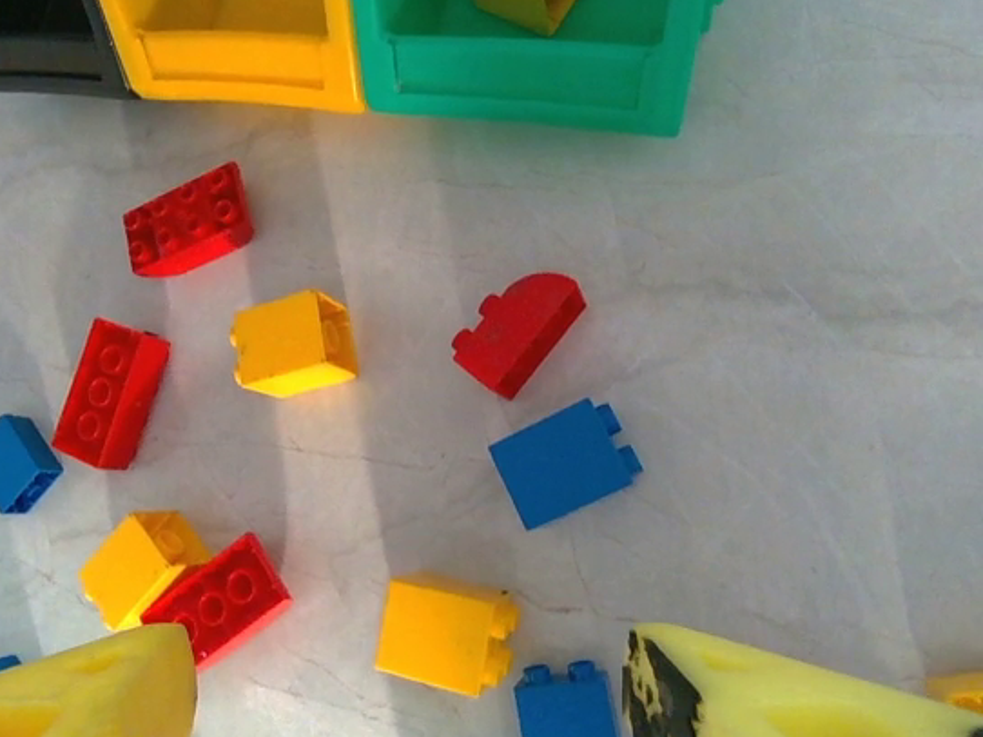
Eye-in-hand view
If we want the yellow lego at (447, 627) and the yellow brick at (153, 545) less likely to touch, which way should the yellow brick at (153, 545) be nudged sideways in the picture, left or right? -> Left
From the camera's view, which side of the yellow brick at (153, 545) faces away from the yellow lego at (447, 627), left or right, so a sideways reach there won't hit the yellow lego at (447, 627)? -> Left
